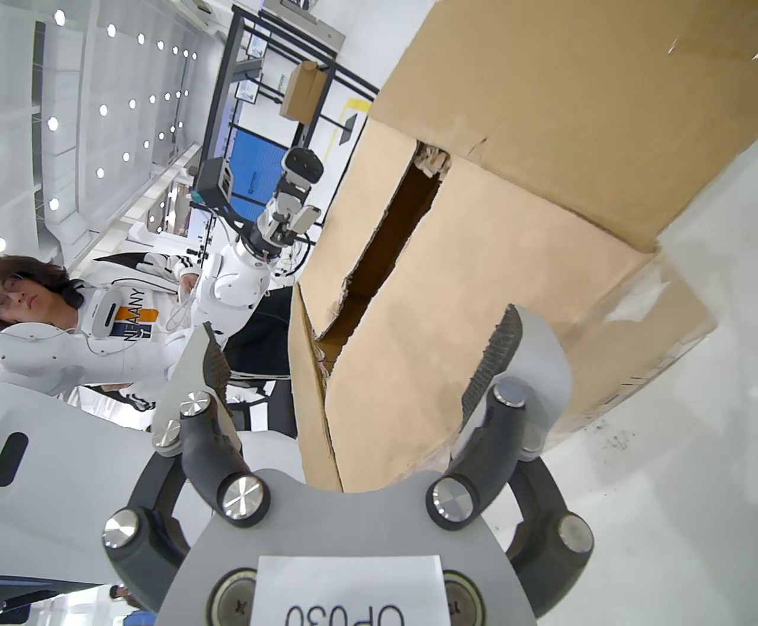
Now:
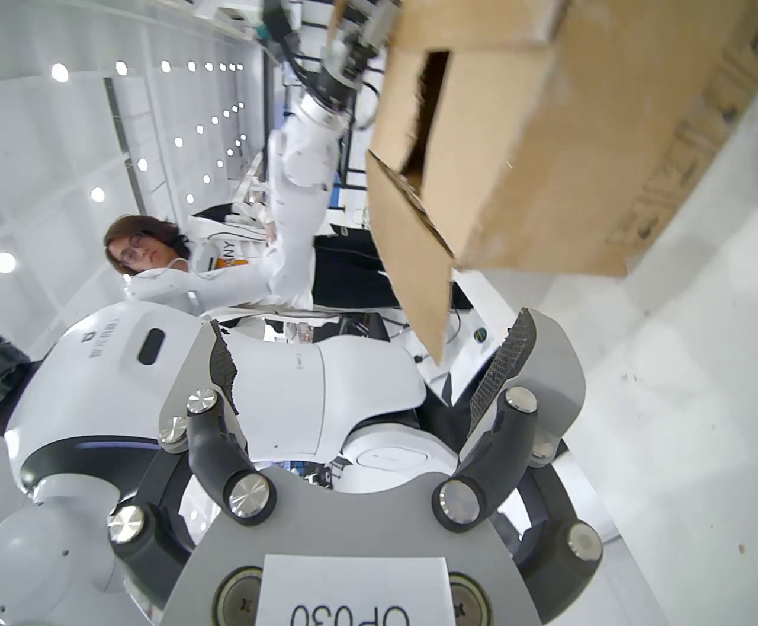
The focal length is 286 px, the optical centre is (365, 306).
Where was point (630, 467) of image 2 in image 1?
out of view
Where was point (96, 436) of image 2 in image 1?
out of view
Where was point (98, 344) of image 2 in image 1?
out of view
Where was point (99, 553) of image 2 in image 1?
out of view
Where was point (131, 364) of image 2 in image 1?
out of view
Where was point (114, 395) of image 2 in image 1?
out of view
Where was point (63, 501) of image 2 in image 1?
out of view
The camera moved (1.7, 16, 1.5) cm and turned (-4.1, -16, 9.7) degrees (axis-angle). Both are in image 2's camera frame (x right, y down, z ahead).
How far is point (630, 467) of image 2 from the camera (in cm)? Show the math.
Same point in image 1: out of view, so can't triangulate
Depth ≈ 21.1 cm
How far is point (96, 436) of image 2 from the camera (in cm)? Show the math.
Same point in image 1: out of view, so can't triangulate
Depth ≈ 33.2 cm
